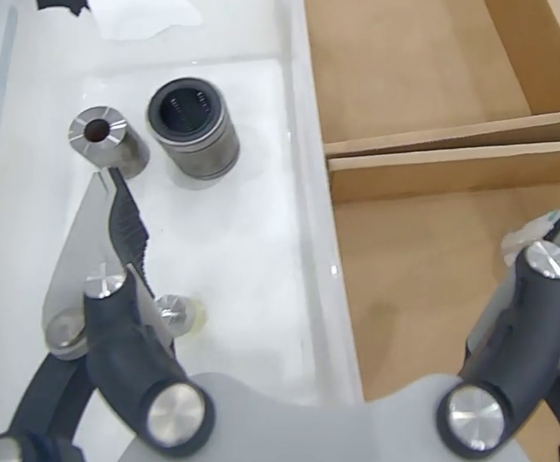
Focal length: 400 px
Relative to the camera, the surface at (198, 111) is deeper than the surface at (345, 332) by 9 centimetres.
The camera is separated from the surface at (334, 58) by 34 centimetres.
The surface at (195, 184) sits 33 centimetres from the camera.
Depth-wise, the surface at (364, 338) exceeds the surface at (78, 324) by 20 centimetres.
